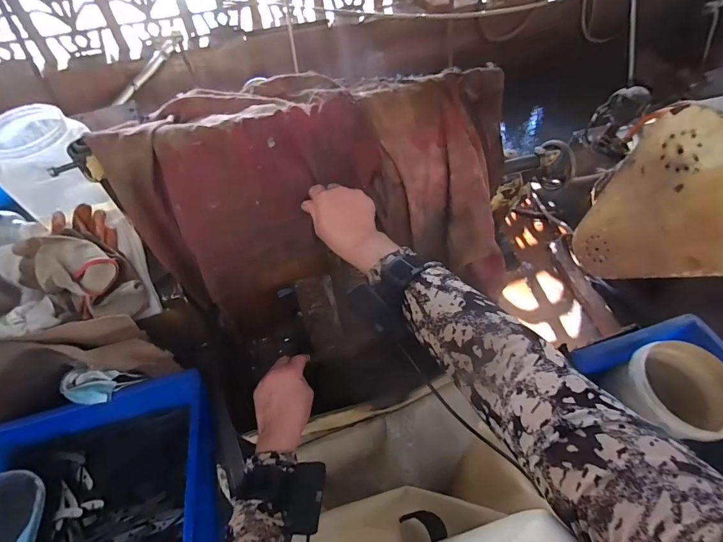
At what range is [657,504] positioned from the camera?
0.191 m

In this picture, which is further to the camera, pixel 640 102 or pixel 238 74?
pixel 238 74

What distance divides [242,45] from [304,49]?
0.347 meters

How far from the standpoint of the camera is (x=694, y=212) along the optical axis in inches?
43.85

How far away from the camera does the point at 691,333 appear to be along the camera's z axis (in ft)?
2.328

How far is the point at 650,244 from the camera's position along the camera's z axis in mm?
1246

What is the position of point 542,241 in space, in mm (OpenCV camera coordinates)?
(899, -144, 1847)

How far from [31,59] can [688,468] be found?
274.5 centimetres

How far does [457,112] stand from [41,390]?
0.857 m

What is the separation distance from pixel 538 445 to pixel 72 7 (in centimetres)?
257.0

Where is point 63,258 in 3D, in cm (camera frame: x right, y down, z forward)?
(-43.7, -1.8, 51.7)

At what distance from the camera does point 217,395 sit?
630 mm

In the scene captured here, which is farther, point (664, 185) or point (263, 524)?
point (664, 185)

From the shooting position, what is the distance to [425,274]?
1.246ft

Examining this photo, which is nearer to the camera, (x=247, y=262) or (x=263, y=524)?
(x=263, y=524)

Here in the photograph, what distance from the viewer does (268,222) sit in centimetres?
54.4

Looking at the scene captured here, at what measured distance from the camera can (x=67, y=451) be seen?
0.619m

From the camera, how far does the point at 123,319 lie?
49.1cm

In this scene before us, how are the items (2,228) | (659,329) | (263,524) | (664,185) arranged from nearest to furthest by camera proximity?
(263,524) < (2,228) < (659,329) < (664,185)

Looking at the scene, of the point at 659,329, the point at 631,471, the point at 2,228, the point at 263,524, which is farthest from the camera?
the point at 659,329

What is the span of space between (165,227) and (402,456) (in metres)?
0.526

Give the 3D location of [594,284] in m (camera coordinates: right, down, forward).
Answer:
(1.034, 0.064, 1.647)

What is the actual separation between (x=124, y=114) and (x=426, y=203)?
0.831 m
